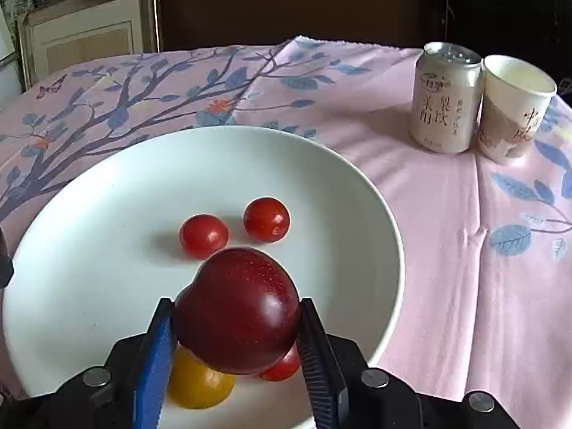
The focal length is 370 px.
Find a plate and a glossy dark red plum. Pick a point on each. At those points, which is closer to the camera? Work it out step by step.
Plate: at (97, 260), depth ≈ 25.8 cm
Glossy dark red plum: at (236, 316), depth ≈ 10.3 cm
Comparison: 10.3 < 25.8
Closer: glossy dark red plum
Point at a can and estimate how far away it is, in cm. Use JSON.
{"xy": [448, 74], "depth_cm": 24.7}
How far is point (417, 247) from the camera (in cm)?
23.2
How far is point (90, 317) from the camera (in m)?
0.222
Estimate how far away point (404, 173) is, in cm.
28.6
